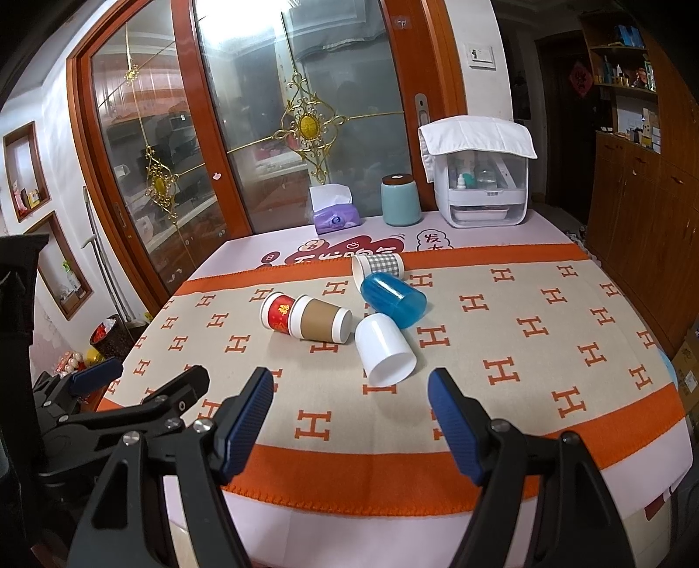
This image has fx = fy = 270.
Swiping on a touchscreen showing this image from the blue cup @ <384, 292> straight over to the red paper cup @ <275, 312>, would the swipe go left or right?
[A] left [B] right
A
From the viewpoint of someone facing the lens, which side is the red paper cup @ <275, 312> on when compared to the white cup @ <387, 355>, left or right?
[A] right [B] left
A
